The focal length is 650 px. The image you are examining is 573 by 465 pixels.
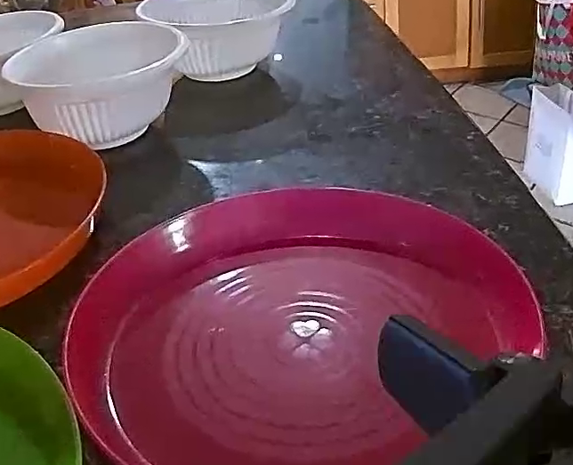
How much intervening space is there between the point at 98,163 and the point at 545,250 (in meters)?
0.247

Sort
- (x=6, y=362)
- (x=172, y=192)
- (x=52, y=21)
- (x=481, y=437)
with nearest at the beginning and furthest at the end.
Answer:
(x=481, y=437), (x=6, y=362), (x=172, y=192), (x=52, y=21)

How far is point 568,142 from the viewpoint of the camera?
6.564 feet

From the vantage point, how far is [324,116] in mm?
450

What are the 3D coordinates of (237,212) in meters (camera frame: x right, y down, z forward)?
(-0.024, -0.009, 0.319)

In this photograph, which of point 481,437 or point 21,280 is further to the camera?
point 21,280

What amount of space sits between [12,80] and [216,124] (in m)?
0.141

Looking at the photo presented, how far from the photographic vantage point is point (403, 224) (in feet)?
1.018

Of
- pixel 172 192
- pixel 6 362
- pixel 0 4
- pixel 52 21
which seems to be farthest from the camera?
pixel 0 4

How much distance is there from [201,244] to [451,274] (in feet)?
0.385

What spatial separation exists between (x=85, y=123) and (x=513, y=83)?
2.877m

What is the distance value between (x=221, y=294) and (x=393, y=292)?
7.6 cm

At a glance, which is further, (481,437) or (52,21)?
(52,21)

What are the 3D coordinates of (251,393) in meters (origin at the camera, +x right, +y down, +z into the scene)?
(-0.012, 0.061, 0.247)

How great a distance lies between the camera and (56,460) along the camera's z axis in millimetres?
209

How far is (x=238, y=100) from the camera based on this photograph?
478 mm

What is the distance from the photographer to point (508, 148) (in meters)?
2.457

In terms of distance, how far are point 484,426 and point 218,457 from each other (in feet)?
0.539

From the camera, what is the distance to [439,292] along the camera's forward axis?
0.287m

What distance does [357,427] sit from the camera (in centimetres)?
23.2

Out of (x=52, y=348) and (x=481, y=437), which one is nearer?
(x=481, y=437)

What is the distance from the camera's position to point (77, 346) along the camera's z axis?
0.818 ft

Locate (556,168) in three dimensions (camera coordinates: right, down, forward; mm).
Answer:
(913, -192, 2096)
